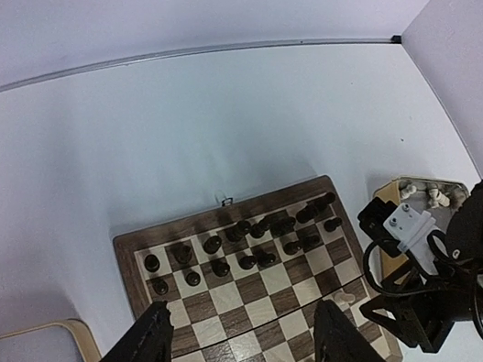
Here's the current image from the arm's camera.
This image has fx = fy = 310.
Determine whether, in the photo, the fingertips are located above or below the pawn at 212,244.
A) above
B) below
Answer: B) below
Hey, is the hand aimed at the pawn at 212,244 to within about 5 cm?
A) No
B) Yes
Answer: A) No
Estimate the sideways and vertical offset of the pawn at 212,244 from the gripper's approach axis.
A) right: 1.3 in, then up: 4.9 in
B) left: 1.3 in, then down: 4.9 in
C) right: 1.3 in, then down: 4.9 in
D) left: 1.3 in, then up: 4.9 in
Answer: B) left: 1.3 in, then down: 4.9 in
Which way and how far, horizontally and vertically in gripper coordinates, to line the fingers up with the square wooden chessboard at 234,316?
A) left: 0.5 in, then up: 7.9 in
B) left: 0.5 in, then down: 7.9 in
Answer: B) left: 0.5 in, then down: 7.9 in
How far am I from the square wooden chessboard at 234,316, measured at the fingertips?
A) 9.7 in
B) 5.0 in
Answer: A) 9.7 in
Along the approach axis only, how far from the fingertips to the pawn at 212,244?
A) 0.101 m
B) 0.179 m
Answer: B) 0.179 m
